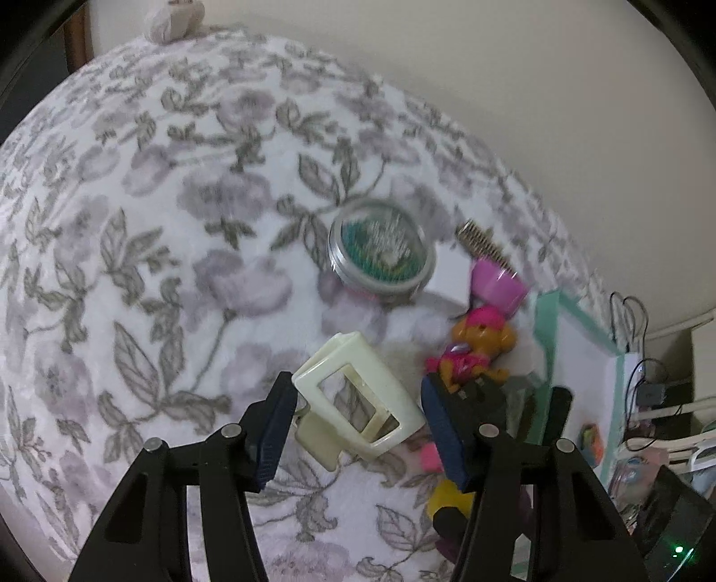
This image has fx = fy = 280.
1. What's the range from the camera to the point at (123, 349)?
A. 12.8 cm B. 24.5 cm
A
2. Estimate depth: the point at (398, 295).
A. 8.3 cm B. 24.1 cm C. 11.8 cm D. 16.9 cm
D
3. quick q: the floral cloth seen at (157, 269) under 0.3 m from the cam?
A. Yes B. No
A
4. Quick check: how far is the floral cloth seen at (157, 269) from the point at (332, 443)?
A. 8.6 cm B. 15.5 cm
B
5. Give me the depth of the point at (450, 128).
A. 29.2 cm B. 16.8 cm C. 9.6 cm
A
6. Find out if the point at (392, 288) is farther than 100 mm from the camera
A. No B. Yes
B
